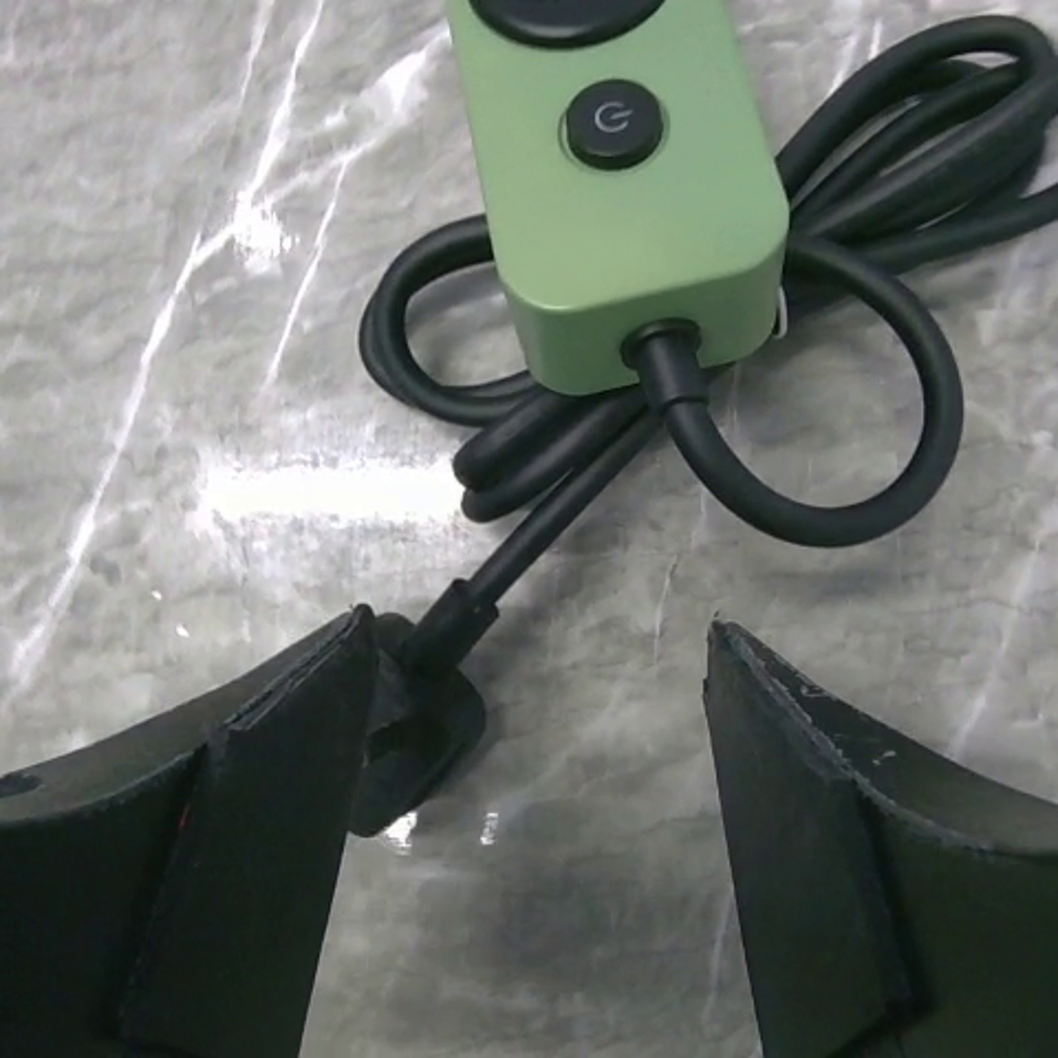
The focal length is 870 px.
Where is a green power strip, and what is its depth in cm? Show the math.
Position in the image: (629, 177)
Edges: (487, 203), (768, 148)
Size in pixels = sqrt((768 - 487)**2 + (203 - 148)**2) = 286 px
Physical size ~ 4.6 cm
Depth = focal length * physical size / size in pixels = 870 * 4.6 / 286 = 14.0 cm
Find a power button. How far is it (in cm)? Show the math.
Position in the image: (613, 122)
Edges: (565, 124), (662, 124)
Size in pixels = 662 - 565 = 97 px
Physical size ~ 1.6 cm
Depth = focal length * physical size / size in pixels = 870 * 1.6 / 97 = 14.4 cm
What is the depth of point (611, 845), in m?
0.183
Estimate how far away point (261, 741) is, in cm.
9.7
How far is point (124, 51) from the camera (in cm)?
21.3
